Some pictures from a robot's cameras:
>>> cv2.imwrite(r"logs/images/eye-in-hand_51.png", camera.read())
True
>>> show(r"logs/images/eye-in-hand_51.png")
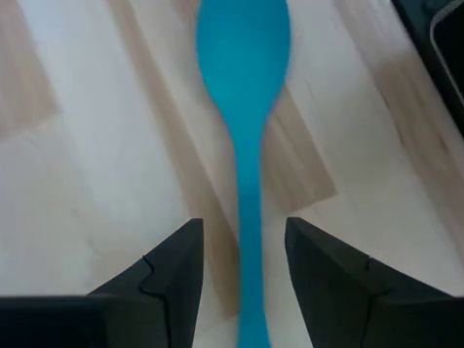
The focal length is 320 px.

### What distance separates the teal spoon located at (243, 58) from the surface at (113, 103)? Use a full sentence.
As the crow flies, the teal spoon located at (243, 58) to the surface at (113, 103) is 2.2 in.

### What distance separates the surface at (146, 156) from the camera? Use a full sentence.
The picture puts the surface at (146, 156) at a depth of 4.9 in.

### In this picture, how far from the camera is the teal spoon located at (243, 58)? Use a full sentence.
Relative to the camera, the teal spoon located at (243, 58) sits at a depth of 4.7 in.

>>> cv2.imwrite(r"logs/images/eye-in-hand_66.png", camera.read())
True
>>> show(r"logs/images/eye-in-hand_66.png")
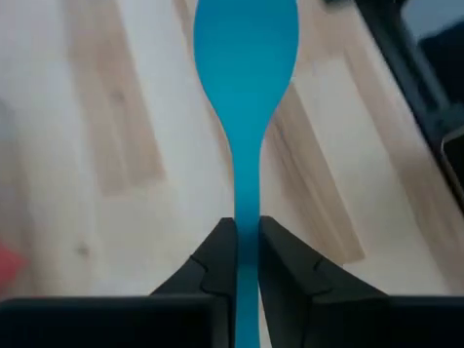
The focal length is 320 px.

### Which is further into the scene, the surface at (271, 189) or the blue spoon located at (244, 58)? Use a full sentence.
Comparing how far the surface at (271, 189) and the blue spoon located at (244, 58) are from the camera, the farther is the surface at (271, 189).

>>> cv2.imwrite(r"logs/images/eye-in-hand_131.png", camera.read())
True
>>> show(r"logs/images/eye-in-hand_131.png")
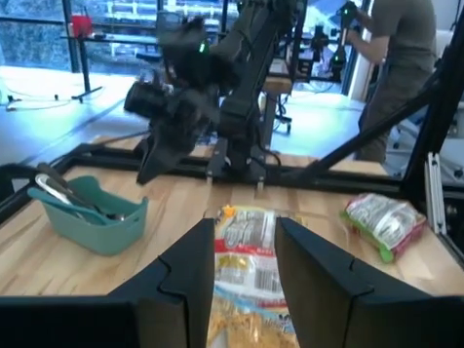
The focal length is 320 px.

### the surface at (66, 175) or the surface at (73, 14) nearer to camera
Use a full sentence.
Out of the surface at (66, 175) and the surface at (73, 14), closest to the camera is the surface at (66, 175).

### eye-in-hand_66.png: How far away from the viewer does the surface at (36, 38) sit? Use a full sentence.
Relative to the camera, the surface at (36, 38) sits at a depth of 8.0 in.

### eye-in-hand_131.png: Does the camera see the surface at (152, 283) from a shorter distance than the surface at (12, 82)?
yes

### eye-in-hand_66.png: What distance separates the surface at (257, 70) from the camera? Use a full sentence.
The surface at (257, 70) appears at a camera distance of 4.2 in.

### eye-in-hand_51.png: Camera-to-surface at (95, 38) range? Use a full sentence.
Seen from the camera, the surface at (95, 38) lies at a depth of 5.1 in.

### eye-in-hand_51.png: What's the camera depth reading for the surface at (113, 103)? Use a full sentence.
The z-distance from the camera to the surface at (113, 103) is 5.0 in.

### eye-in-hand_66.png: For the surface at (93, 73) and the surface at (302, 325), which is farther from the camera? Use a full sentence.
As for the surface at (93, 73) and the surface at (302, 325), the farther away is the surface at (93, 73).

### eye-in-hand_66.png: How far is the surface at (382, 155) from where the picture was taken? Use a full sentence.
The surface at (382, 155) appears at a camera distance of 6.9 in.

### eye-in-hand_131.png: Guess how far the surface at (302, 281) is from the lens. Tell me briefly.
The surface at (302, 281) is at a depth of 3.2 in.

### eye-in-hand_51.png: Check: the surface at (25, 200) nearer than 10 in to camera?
yes

